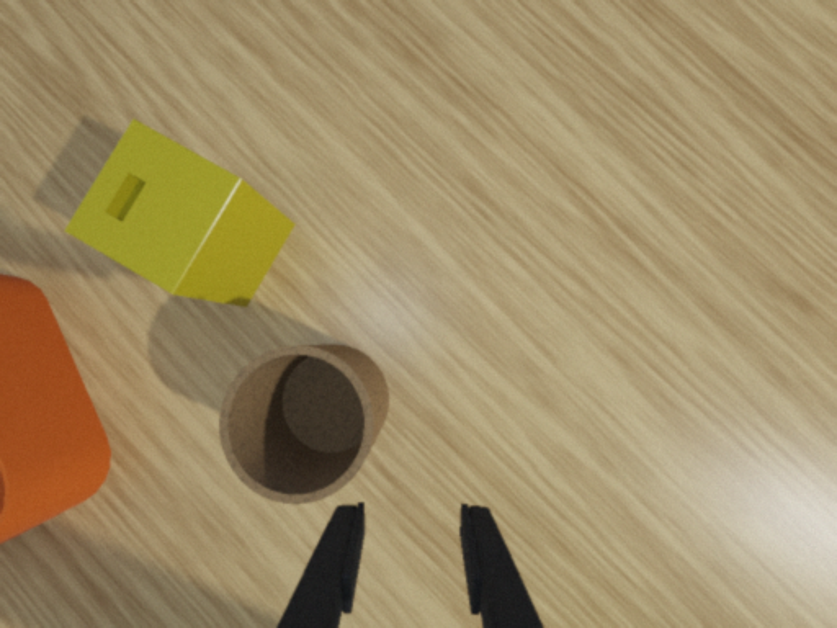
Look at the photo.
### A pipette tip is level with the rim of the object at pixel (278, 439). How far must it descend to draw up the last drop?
Roughly 2.5 inches

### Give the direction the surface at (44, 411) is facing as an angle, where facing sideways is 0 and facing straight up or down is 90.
Roughly 0 degrees

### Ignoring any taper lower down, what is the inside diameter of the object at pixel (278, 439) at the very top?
Roughly 2.5 inches

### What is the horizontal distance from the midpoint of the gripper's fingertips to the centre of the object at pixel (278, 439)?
Roughly 2.2 inches

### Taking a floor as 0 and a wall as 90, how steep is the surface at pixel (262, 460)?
Roughly 90 degrees

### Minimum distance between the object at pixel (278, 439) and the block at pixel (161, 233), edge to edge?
Roughly 1.8 inches

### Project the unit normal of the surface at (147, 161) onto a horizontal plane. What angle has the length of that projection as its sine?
Roughly 0 degrees

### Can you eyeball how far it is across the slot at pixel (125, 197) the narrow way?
Roughly 0.4 inches

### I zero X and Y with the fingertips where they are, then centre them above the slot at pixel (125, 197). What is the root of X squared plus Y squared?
Roughly 6.9 inches

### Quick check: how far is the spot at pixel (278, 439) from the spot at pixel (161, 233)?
Roughly 4.8 inches

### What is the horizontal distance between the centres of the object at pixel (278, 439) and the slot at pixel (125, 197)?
Roughly 5.2 inches

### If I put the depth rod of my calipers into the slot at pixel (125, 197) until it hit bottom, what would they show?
Roughly 0.3 inches

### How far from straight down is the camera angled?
Roughly 4 degrees

